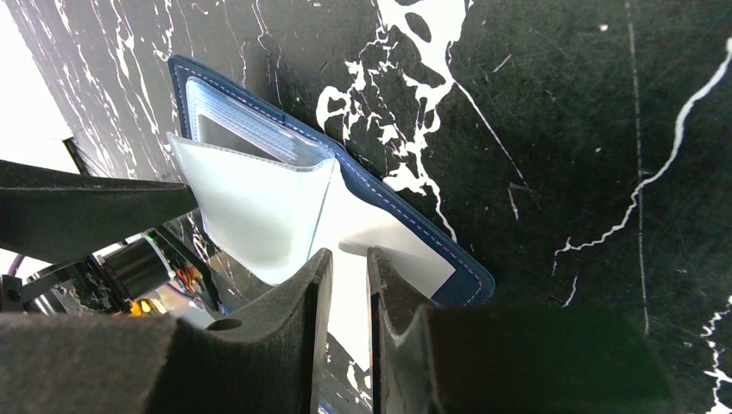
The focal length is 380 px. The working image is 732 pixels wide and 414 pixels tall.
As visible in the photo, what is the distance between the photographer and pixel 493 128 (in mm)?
99

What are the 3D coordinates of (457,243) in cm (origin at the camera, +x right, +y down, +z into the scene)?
(3.1, 1.1, 12.7)

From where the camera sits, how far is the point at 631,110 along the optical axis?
77mm

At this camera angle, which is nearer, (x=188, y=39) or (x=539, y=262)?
(x=539, y=262)

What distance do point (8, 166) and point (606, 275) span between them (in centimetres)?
20.5

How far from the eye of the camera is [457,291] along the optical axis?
13.5cm

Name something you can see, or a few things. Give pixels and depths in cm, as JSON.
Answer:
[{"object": "pale inner panel", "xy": [381, 234], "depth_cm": 14.8}]

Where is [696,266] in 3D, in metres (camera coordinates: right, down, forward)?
(0.073, 0.012, 0.082)

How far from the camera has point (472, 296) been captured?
5.14 inches

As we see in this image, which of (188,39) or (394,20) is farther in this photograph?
(188,39)

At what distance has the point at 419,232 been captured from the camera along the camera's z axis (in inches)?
5.29

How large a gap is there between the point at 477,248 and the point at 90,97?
42.5 cm

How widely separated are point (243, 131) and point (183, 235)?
0.27 m

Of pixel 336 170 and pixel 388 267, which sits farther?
pixel 336 170

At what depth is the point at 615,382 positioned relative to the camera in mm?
30

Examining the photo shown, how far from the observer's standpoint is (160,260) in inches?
16.88

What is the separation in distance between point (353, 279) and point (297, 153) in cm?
6.3

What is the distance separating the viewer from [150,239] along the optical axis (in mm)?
433
